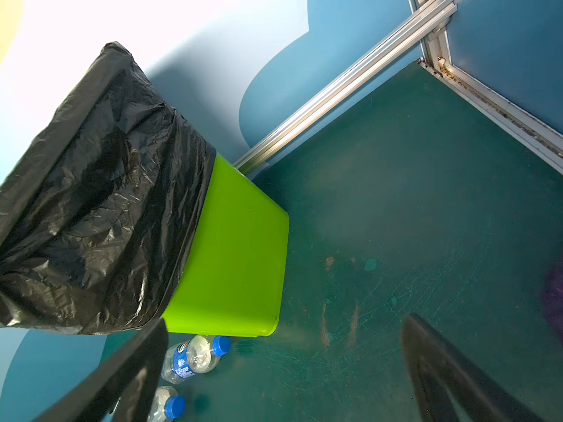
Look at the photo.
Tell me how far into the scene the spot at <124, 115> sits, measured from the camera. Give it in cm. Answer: 25
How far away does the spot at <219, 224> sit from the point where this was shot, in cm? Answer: 34
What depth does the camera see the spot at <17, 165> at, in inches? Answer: 7
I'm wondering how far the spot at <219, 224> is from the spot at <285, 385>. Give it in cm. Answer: 25
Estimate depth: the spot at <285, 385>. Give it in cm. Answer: 37
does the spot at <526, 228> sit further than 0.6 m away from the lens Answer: no
